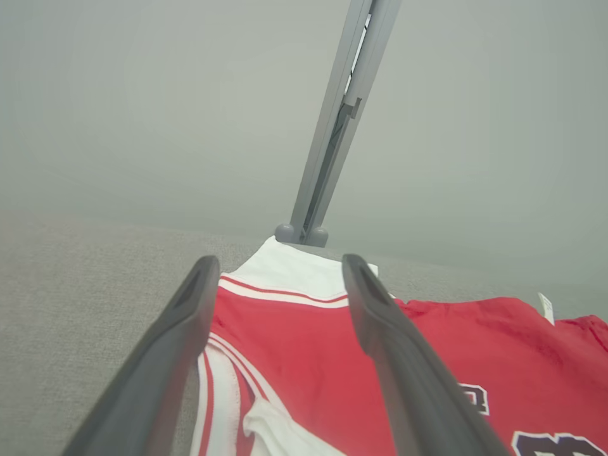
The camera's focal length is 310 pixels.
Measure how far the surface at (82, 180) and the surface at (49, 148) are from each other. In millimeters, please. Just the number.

73

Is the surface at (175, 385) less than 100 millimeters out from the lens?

yes

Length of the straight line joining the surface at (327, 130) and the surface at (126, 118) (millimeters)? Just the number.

345

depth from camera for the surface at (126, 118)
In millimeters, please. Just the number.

512

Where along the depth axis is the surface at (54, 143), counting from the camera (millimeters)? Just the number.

517

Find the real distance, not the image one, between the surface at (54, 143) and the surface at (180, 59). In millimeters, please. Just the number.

272

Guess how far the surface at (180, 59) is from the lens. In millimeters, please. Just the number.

479

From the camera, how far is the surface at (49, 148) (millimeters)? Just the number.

520

